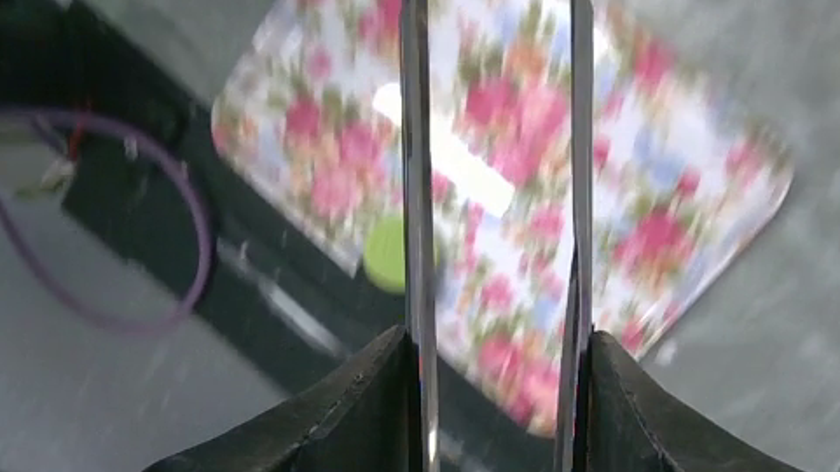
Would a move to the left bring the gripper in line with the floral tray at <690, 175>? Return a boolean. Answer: False
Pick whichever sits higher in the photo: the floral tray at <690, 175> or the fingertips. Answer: The floral tray at <690, 175>.
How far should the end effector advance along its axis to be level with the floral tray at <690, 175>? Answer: 19.8 cm.
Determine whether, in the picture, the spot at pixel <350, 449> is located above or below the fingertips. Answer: Below.
